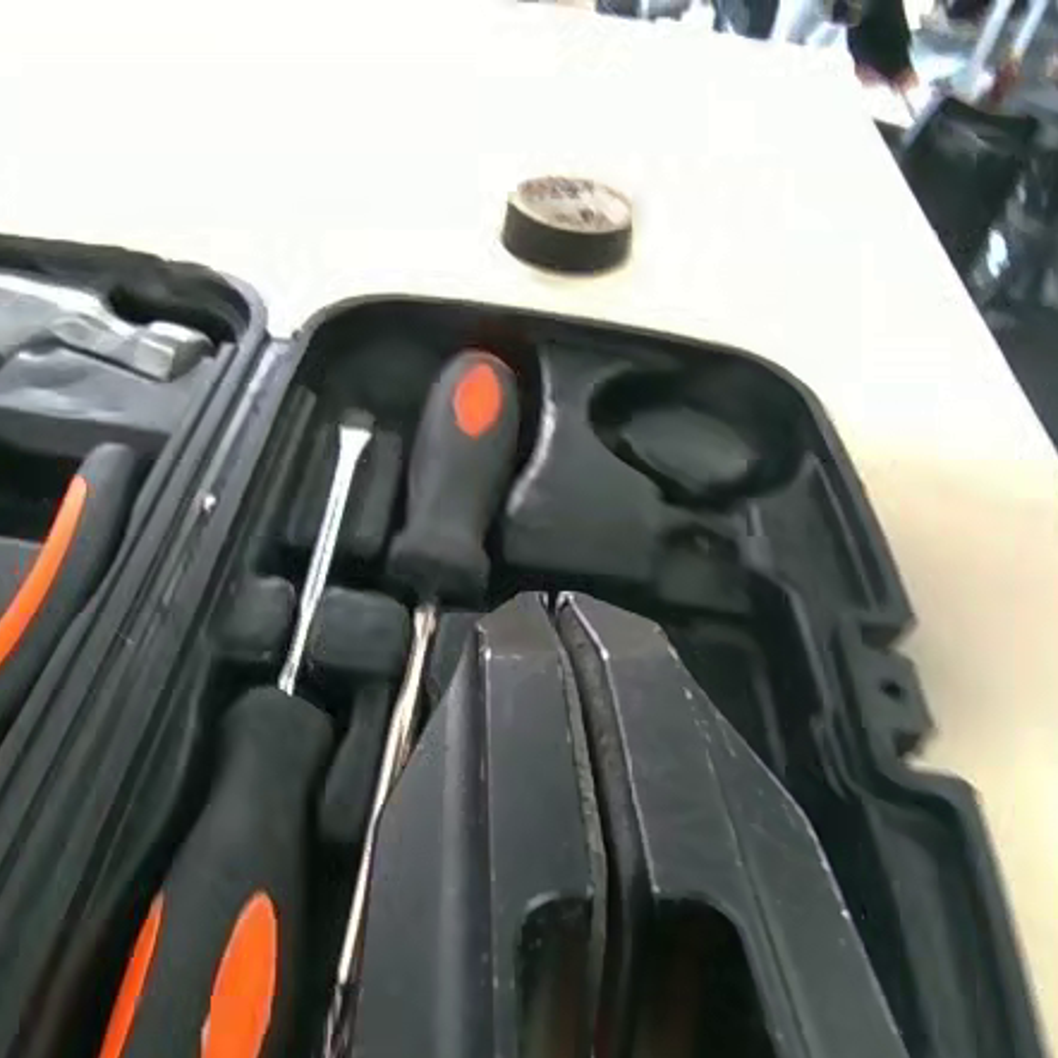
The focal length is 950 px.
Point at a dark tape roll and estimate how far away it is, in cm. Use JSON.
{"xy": [570, 221], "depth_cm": 36.0}
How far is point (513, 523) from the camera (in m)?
0.211
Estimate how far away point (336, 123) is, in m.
0.440
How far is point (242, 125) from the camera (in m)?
0.426
